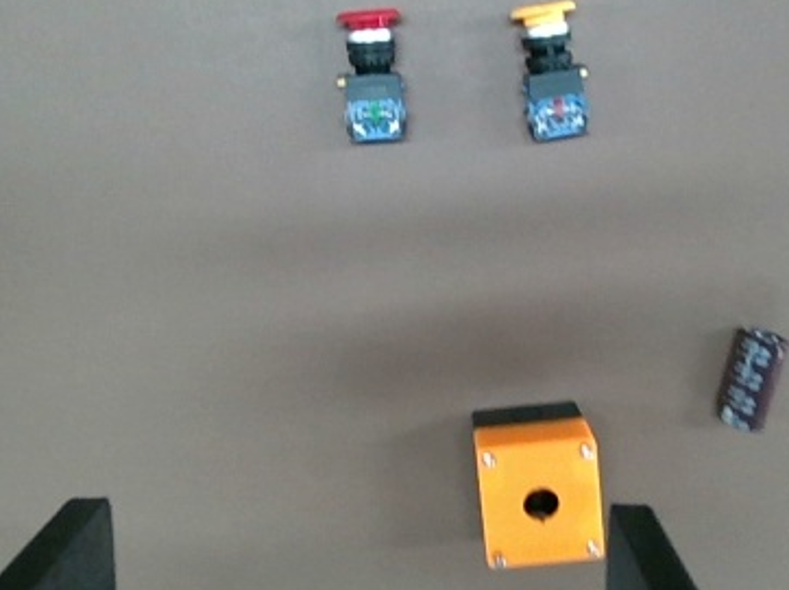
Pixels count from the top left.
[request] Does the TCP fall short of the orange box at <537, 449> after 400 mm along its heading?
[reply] No
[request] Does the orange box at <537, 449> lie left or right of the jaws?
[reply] Confirmed: right.
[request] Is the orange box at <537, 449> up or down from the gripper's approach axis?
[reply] The gripper should go down.
